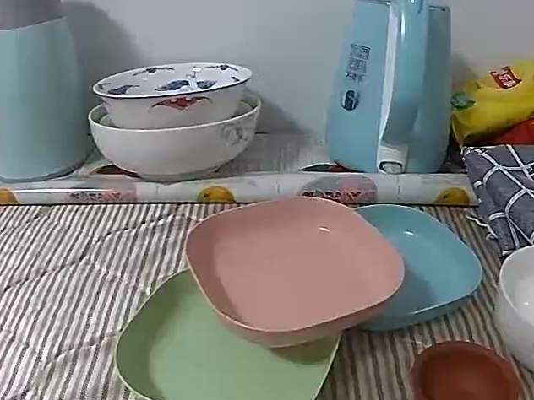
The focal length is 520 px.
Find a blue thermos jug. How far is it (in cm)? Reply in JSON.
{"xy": [391, 83], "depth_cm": 50.8}
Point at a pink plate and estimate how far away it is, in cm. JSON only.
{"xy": [297, 270], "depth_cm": 39.4}
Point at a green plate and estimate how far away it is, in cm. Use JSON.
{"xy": [198, 373], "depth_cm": 34.5}
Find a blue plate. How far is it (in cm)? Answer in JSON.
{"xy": [443, 270], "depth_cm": 45.0}
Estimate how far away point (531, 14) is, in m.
0.636
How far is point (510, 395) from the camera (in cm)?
32.2
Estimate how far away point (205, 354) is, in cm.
35.8
